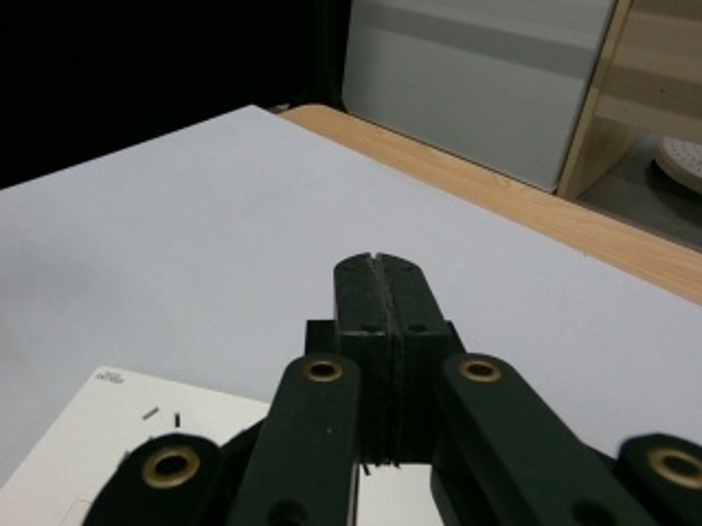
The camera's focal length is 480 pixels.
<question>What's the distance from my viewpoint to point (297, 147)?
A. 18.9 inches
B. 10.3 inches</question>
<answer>A</answer>
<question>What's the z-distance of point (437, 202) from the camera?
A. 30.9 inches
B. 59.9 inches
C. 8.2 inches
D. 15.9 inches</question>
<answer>D</answer>
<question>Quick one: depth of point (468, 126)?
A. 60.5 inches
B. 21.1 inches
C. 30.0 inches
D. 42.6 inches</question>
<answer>A</answer>
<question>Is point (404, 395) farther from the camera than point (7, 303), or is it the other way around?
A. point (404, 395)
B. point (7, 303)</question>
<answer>B</answer>
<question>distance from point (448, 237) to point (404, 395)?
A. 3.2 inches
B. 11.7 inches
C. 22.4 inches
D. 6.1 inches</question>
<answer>B</answer>
